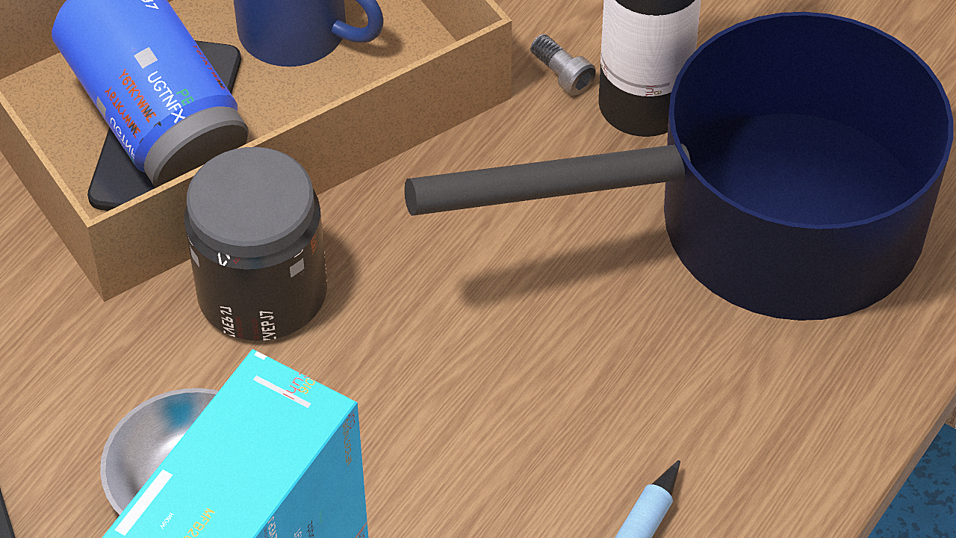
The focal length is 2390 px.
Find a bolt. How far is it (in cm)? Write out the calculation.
Position in the image: (565, 65)
Edge pixels: (537, 36), (588, 87)
Size in pixels = sqrt((588 - 537)^2 + (87 - 36)^2) = 72 px
Physical size: about 4.8 cm
Distance from the camera = focal length * physical size / size in pixels = 2390 * 4.8 / 72 = 159.3 cm
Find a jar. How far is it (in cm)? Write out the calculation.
Position in the image: (255, 243)
Edge pixels: (241, 148), (272, 338)
Size in pixels = sqrt((272 - 241)^2 + (338 - 148)^2) = 193 px
Physical size: about 11.8 cm
Distance from the camera = focal length * physical size / size in pixels = 2390 * 11.8 / 193 = 146.1 cm
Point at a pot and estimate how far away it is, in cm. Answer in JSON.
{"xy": [777, 155], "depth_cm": 153.4}
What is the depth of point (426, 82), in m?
1.50
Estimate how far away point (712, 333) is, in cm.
145.6
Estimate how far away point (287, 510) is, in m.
1.03
